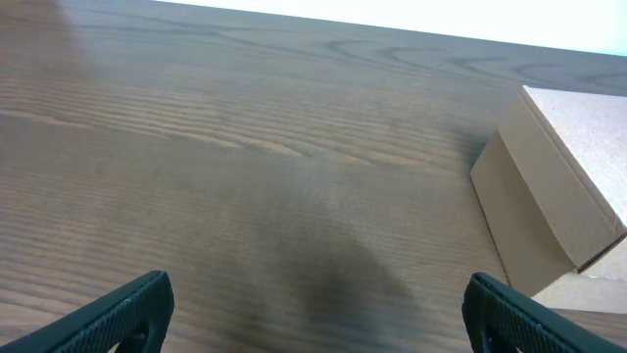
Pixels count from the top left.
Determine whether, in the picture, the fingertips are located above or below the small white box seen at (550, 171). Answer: below
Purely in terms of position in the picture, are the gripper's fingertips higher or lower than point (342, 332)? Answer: higher
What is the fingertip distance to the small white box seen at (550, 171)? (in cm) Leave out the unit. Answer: 19.1
